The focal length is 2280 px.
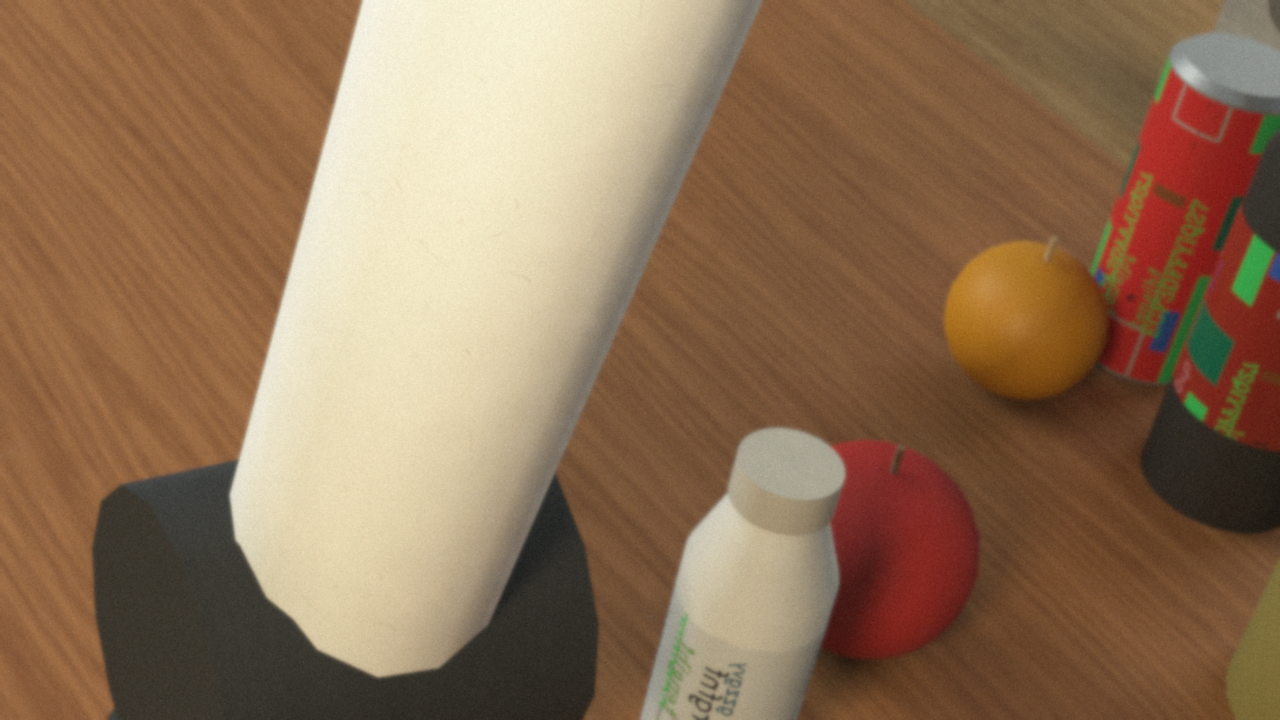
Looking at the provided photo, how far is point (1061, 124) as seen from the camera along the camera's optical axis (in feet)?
3.474

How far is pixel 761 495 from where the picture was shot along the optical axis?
612 millimetres

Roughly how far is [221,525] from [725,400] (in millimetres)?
329

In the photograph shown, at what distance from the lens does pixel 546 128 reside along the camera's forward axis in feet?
1.348

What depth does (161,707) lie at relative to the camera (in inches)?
22.31

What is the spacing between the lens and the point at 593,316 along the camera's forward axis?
460 mm

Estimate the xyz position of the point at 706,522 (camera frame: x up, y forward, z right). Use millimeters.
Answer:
(-45, 638, 19)

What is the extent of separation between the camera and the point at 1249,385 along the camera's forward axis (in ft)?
2.627

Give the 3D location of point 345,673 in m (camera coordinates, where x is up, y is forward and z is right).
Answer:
(-0.074, 0.541, -0.070)

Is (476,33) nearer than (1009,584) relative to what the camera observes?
Yes

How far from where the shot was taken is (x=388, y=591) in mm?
519

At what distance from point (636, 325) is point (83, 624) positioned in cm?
26.1

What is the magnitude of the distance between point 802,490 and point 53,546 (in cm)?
25.4

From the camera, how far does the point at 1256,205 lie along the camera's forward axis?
780 millimetres

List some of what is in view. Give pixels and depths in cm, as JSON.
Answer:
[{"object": "can", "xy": [1182, 198], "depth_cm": 84.8}]

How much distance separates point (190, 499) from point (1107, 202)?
568mm

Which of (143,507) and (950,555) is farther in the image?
(950,555)

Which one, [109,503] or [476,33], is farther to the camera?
[109,503]
